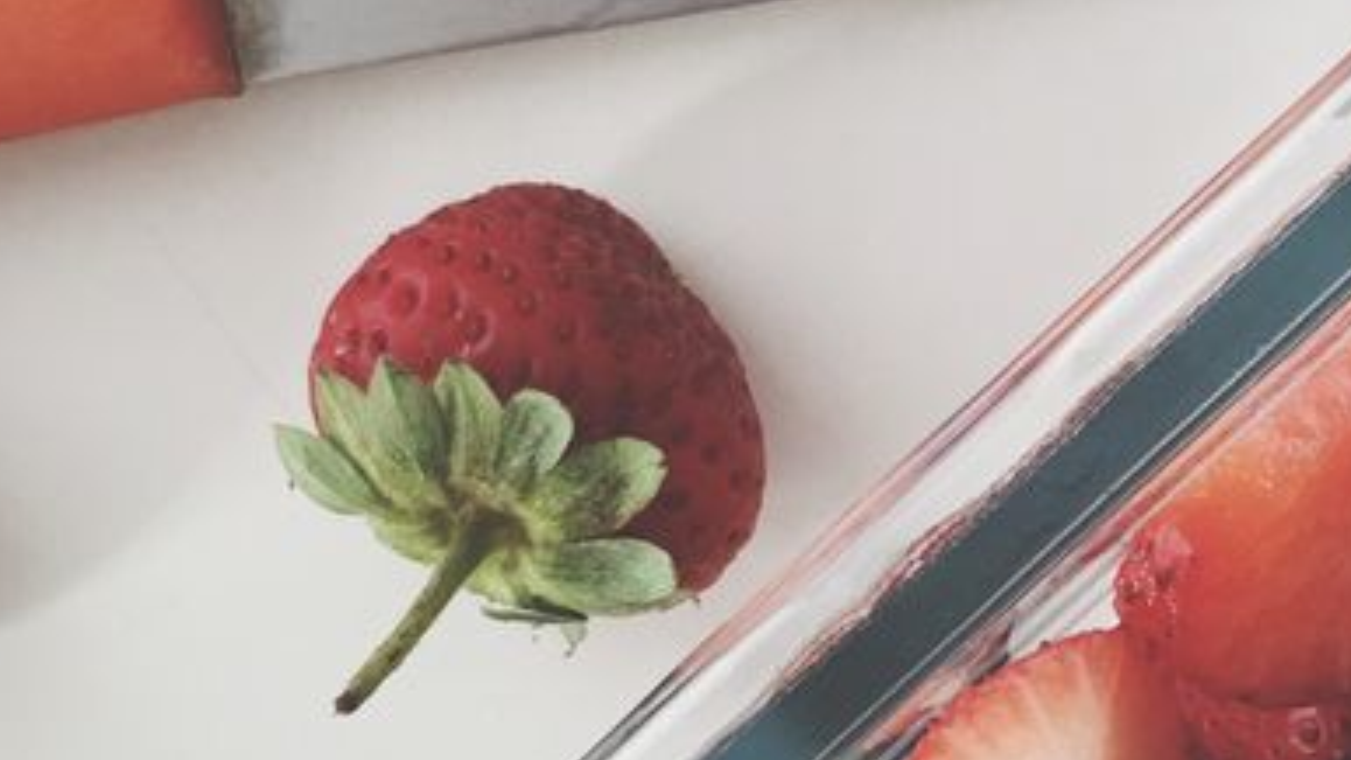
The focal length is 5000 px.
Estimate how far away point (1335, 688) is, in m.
0.237
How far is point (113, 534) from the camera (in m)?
0.277
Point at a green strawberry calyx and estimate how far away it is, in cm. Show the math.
Location: (481, 502)
Edge pixels: (285, 429), (673, 576)
Apparent span = sqrt((673 - 285)^2 + (576 - 429)^2) = 415 px
Actual span: about 2.1 cm
Depth = focal length * actual span / apparent span = 5000 * 2.1 / 415 = 25.3 cm
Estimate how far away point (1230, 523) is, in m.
0.234
